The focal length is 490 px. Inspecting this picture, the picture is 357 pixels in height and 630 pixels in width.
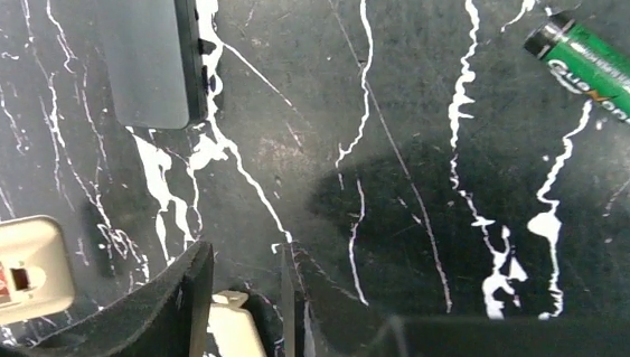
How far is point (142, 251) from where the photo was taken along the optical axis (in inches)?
8.48

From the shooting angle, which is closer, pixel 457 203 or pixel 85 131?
pixel 457 203

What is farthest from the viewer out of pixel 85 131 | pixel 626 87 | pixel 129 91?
pixel 85 131

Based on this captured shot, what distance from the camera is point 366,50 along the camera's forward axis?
0.14 metres

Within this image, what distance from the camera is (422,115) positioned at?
0.14m

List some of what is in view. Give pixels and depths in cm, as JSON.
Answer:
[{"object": "bar", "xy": [144, 24], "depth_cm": 15.9}, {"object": "loose battery cover", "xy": [247, 351], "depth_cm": 19.2}, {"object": "green battery", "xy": [629, 90], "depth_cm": 10.5}]

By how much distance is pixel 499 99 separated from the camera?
0.12 metres

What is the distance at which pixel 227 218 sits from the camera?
7.20 inches

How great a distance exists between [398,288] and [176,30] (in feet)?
0.36

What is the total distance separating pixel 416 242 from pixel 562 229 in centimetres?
3.8

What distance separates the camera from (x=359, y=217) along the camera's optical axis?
0.508 feet

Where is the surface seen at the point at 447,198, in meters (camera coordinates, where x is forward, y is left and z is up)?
(0.139, -0.036, -0.006)

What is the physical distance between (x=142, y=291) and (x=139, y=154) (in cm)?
11.0

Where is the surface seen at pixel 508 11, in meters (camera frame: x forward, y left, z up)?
(0.118, -0.045, 0.039)

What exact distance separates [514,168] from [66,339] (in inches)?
4.29

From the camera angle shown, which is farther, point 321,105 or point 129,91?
point 129,91

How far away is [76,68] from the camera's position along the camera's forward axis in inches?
7.83

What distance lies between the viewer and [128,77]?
0.17 meters
